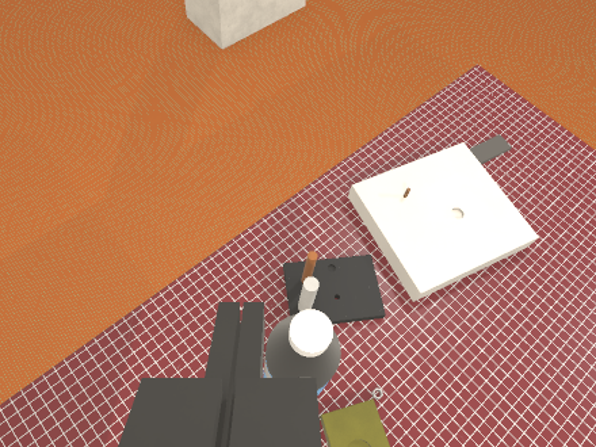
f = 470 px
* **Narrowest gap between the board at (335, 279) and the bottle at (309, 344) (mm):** 24 millimeters
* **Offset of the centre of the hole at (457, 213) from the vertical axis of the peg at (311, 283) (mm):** 215 millimeters
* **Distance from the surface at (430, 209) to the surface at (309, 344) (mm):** 306 millimeters
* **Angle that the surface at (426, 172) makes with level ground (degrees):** 0°
